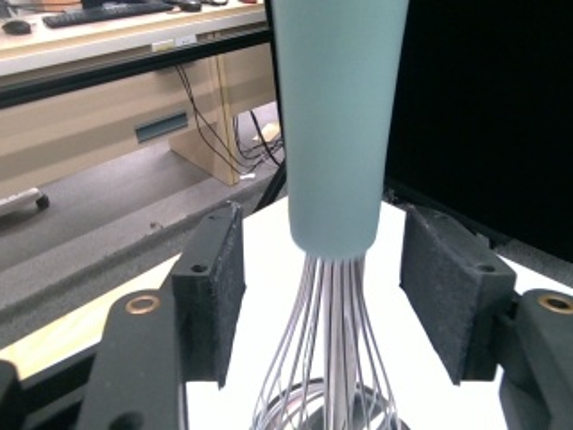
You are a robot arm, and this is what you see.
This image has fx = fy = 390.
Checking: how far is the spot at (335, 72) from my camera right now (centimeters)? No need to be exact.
7 cm
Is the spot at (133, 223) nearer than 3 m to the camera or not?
Yep
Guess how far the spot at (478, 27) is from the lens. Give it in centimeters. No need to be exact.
79 cm
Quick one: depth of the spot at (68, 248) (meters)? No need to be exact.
1.53 m
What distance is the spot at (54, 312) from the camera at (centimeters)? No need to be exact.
128 cm
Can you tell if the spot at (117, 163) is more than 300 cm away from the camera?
Nope
